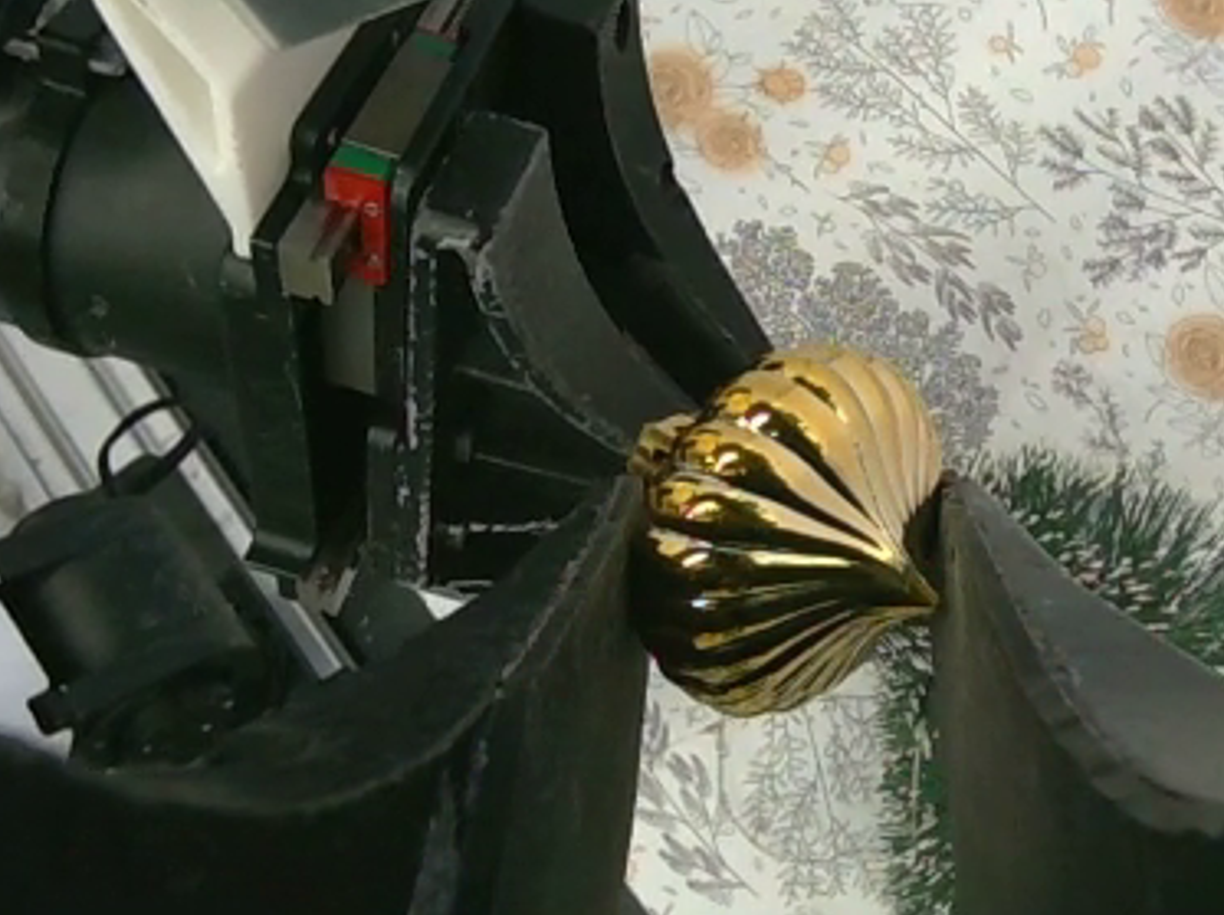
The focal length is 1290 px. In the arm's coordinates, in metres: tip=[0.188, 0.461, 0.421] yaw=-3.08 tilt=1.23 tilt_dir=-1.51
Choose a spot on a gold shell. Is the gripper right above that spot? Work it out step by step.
Gold shell: at (772, 569)
Spot straight below the gripper: (781, 512)
Error right in the picture ≈ -0.001 m
Error up in the picture ≈ -0.009 m
Picture right, in the arm's axes = (cos(yaw), sin(yaw)) = (cos(-3.08), sin(-3.08)) = (-0.998, -0.062)
Picture up, in the arm's axes = (-sin(yaw), cos(yaw)) = (0.062, -0.998)
Move = error right · picture right + error up · picture up = -0.001 · (-0.998, -0.062) + (-0.009) · (0.062, -0.998) = (0.000, 0.009) m
Target = tip + move = (0.188, 0.461) + (0.000, 0.009) = (0.188, 0.470) m
Length of the move = √(0.000² + 0.009²) = 0.009 m
Lined up (within 0.02 m)? 0.009 < 0.02, so yes
